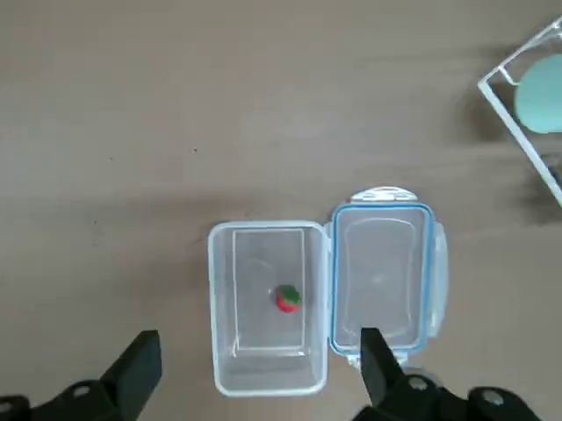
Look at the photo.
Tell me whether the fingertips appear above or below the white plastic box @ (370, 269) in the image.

In the image, the fingertips are below the white plastic box @ (370, 269).

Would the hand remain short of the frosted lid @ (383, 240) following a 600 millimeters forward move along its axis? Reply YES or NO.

NO.

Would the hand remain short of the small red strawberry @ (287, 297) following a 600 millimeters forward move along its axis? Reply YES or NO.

NO.

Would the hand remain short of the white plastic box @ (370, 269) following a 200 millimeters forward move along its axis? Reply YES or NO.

YES.

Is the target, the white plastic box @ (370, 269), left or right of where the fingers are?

Confirmed: right.

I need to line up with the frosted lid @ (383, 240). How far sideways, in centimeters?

For the frosted lid @ (383, 240): 13.7 centimeters to the right.

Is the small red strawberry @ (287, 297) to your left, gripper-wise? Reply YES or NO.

NO.

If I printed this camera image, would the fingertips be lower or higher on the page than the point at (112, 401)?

In the camera image, the fingertips appear higher than the point at (112, 401).

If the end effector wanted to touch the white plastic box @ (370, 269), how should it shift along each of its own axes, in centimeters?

The TCP reaches the white plastic box @ (370, 269) after a tool-frame translation of 12.2 centimeters to the right, 5.3 centimeters down and 28.2 centimeters forward.

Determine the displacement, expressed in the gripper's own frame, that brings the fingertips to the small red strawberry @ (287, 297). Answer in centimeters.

The TCP reaches the small red strawberry @ (287, 297) after a tool-frame translation of 1.4 centimeters to the right, 8.5 centimeters down and 26.6 centimeters forward.

